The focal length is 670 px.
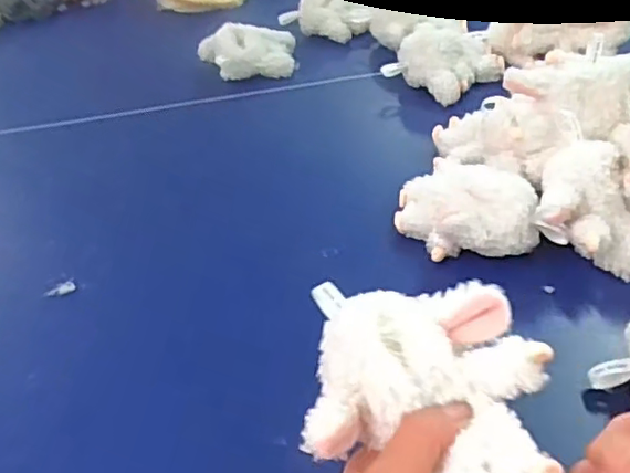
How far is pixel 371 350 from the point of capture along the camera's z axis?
329mm

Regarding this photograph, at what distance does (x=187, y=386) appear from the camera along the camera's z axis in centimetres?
48.0

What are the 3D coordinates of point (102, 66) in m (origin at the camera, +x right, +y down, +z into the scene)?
(-0.363, -0.289, 1.136)

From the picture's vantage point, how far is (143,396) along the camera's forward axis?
0.472 metres

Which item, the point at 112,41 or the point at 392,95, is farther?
the point at 112,41

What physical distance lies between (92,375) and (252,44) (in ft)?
1.627

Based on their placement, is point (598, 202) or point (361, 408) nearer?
point (361, 408)

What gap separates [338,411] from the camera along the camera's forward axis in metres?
0.317

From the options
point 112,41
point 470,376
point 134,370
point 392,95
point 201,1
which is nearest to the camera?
point 470,376

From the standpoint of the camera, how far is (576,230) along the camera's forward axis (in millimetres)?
497

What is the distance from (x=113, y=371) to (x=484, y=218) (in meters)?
0.302

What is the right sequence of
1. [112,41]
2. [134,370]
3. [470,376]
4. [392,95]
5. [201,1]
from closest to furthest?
[470,376] → [134,370] → [392,95] → [201,1] → [112,41]

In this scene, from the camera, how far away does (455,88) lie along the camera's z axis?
29.19 inches

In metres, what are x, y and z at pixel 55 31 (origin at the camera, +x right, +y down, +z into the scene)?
(-0.433, -0.343, 1.114)

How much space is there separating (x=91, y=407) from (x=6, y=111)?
698 mm

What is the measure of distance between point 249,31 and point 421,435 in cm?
65.7

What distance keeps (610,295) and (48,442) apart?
0.413 meters

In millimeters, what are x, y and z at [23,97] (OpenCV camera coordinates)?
(-453, -216, 1036)

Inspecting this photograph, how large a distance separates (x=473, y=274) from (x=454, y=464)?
25.4 cm

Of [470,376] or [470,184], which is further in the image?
[470,184]

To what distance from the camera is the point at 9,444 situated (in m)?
0.442

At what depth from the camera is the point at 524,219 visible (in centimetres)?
50.6

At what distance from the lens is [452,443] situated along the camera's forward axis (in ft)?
0.981
